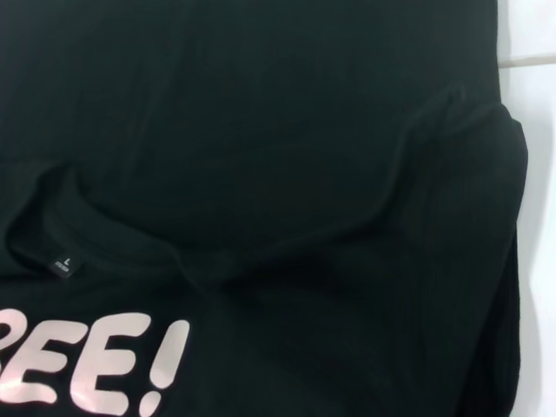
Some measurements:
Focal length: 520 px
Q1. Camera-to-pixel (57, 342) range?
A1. Roughly 31cm

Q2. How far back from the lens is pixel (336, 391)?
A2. Roughly 25cm

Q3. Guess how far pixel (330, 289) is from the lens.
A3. Roughly 27cm

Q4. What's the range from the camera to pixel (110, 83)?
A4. Roughly 41cm

